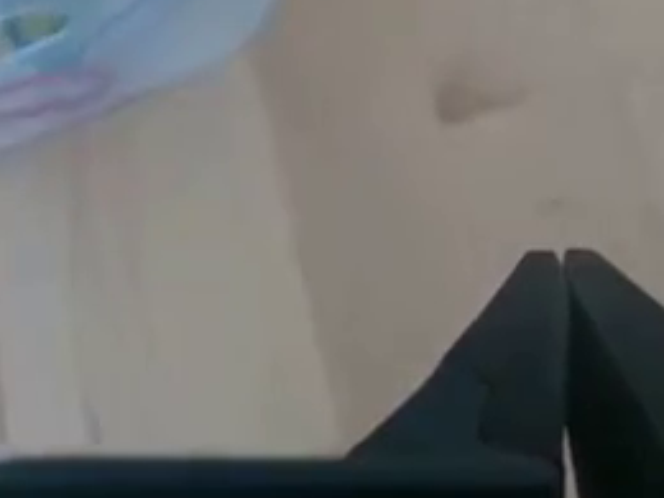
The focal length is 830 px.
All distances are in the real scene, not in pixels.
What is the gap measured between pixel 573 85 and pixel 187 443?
137mm

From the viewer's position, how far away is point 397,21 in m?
0.22

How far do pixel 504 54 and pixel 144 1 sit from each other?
10.7cm

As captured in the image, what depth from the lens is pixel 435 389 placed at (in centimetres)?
7.0

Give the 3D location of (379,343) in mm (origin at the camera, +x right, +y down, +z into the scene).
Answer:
(13, 24, 217)

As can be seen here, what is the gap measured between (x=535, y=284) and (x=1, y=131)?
204 millimetres

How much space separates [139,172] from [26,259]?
41 millimetres

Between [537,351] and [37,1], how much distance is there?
143mm

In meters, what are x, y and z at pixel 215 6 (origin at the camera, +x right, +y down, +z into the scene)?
(-0.033, -0.070, 0.241)

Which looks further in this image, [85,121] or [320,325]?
[85,121]

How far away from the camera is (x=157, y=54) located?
245 mm

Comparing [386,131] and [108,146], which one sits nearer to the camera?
[386,131]

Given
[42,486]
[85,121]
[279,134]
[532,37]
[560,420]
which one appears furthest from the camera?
[85,121]

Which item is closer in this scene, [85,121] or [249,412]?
[249,412]

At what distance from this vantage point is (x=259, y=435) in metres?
0.23

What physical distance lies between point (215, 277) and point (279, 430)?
1.74 inches

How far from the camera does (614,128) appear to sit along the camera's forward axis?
20.1cm

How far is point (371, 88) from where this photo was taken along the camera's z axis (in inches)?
8.84

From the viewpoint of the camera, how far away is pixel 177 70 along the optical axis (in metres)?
0.24

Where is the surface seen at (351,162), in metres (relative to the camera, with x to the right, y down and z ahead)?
(0.006, -0.024, 0.224)

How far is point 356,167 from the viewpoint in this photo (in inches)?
8.81

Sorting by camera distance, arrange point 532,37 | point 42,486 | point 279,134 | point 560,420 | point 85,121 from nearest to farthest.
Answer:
point 42,486 < point 560,420 < point 532,37 < point 279,134 < point 85,121

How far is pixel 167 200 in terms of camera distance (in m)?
0.24
